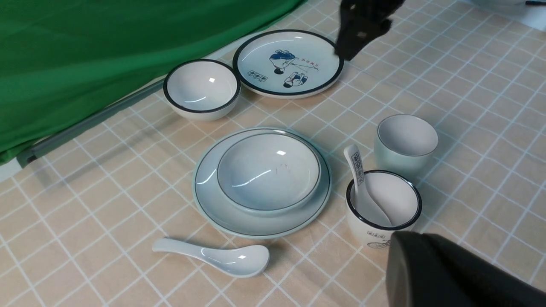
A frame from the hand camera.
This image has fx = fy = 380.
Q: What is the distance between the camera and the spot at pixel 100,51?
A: About 58.6 centimeters.
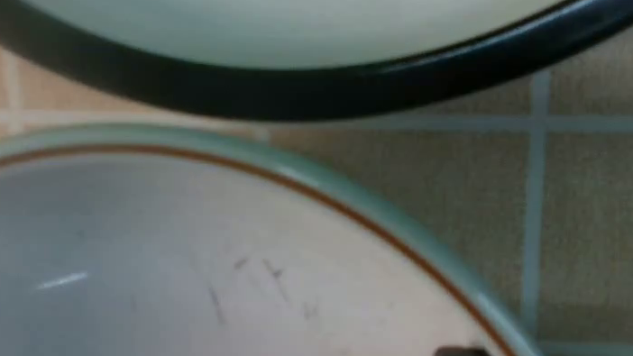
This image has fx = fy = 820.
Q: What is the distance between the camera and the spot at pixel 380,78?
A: About 11.7 centimeters.
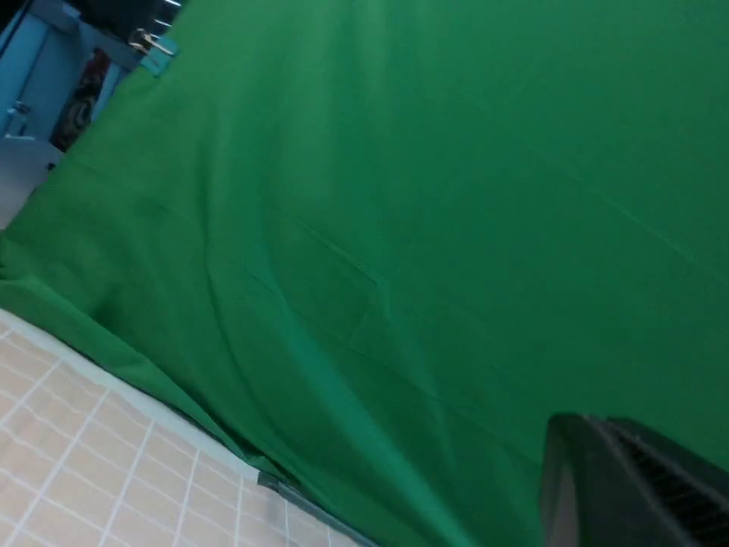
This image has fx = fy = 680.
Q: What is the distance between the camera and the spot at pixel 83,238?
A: About 63.2 centimeters.
